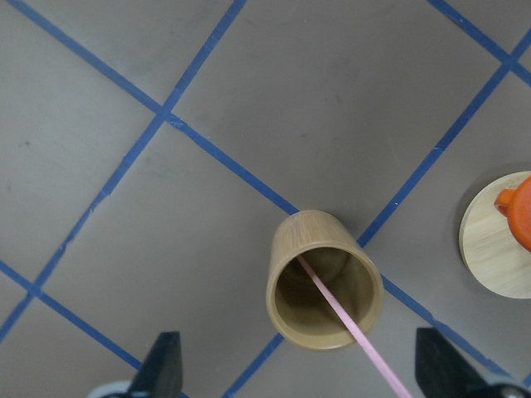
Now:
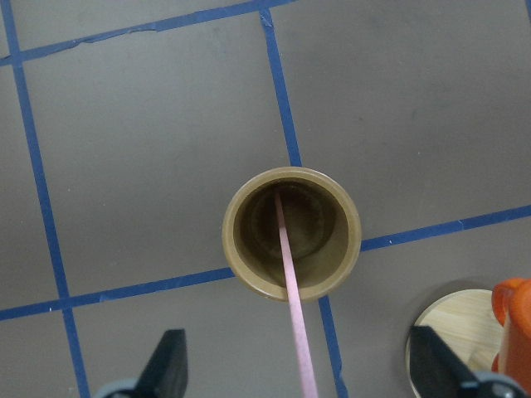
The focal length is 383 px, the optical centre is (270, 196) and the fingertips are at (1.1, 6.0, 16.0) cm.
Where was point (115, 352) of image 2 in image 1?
out of view
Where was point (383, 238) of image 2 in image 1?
[389, 205]
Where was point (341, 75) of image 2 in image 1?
[263, 116]
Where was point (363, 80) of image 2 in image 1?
[281, 105]
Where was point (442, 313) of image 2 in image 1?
[473, 225]
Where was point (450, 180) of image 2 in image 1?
[404, 123]
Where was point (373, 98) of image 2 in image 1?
[299, 112]
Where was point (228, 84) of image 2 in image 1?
[190, 190]
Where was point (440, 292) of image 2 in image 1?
[461, 208]
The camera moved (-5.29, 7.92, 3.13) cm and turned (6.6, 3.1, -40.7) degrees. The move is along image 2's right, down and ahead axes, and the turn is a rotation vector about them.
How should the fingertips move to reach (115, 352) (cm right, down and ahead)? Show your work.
Same point in image 1: out of view, so can't triangulate
Depth by eye ≈ 35.9 cm
Right of the camera = (x − centre x) × depth ÷ focal length = (115 − 270) × 35.9 ÷ 383 = -14.5 cm
Down from the camera = (y − centre y) × depth ÷ focal length = (352 − 196) × 35.9 ÷ 383 = 14.6 cm
Offset = (right, down, depth) − fingertips = (-14.5, 14.6, 35.9) − (1.1, 6.0, 16.0) = (-15.6, 8.6, 19.9) cm
If I closed now, would that point be between the fingertips? no
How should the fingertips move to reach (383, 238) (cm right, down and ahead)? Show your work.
Same point in image 1: (389, 205)
Lens distortion: small
Corrected for the turn = (389, 205) rotated by (-6.6, -3.1, 40.7) degrees = (321, 315)
Shift in y = 315 − 238 = 77 px
Pixels from centre = 315 − 196 = 119 px
Depth = (focal length × move down − pixels from centre × move ahead) ÷ shift = (383 × 7.92 − 119 × 3.13) ÷ 77 = (3033.36 − 372.47) ÷ 77 = 2660.89 ÷ 77 = 34.6 cm
Right of the camera = (x − centre x) × depth ÷ focal length = (383 − 270) × 34.6 ÷ 383 = 10.2 cm
Down from the camera = (y − centre y) × depth ÷ focal length = (238 − 196) × 34.6 ÷ 383 = 3.8 cm
Offset = (right, down, depth) − fingertips = (10.2, 3.8, 34.6) − (1.1, 6.0, 16.0) = (9.1, -2.2, 18.6) cm
If I closed now, would that point be between the fingertips? no
